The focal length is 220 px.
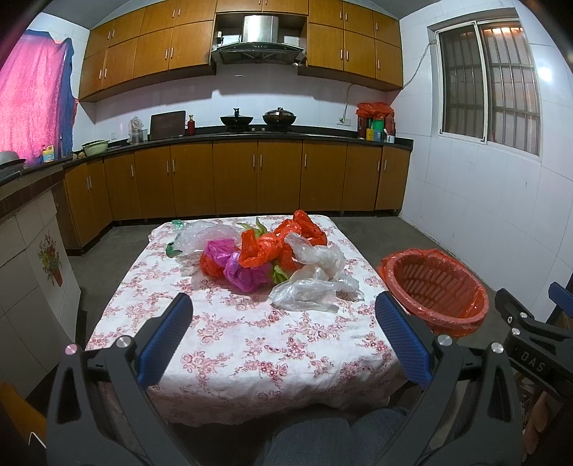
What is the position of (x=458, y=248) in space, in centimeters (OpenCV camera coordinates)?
(144.4, 11.6, 140.8)

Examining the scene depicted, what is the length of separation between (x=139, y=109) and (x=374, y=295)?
2746 mm

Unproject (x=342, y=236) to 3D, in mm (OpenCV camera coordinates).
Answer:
(164, 5, 614)

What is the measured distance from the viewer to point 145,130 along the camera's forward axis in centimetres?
183.4

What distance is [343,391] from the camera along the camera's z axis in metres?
0.25

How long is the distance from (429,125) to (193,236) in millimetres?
2200

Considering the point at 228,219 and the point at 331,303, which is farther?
the point at 228,219

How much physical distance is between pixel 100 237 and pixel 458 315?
2467mm

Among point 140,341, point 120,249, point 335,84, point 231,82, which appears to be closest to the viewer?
point 140,341

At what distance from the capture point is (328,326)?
315mm

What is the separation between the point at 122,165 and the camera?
153.2cm

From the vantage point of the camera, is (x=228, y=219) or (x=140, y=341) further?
(x=228, y=219)

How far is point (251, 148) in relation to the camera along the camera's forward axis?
1716mm

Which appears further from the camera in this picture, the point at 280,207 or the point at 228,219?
the point at 280,207

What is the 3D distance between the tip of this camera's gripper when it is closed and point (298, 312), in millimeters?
233

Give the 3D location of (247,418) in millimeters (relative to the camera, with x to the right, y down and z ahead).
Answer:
(-54, 267, 232)

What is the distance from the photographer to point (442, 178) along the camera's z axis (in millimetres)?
1546

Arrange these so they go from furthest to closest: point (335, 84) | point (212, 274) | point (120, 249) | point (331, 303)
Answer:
point (335, 84) → point (120, 249) → point (212, 274) → point (331, 303)

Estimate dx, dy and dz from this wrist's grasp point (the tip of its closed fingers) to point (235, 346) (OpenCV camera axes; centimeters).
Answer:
(-7.0, 12.2, 14.4)

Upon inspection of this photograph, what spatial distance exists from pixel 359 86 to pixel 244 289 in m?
2.65

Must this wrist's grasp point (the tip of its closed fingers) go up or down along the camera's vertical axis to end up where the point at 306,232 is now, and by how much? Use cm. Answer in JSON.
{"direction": "up", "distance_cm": 3.8}

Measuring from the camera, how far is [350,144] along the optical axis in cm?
181.8

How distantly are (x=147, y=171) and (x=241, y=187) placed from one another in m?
0.90

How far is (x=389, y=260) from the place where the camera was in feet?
1.59

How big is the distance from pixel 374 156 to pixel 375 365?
2.02m

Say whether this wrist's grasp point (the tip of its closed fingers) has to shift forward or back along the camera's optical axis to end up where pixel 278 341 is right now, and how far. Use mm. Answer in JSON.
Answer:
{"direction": "forward", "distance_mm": 158}

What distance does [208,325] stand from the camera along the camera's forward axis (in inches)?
12.03
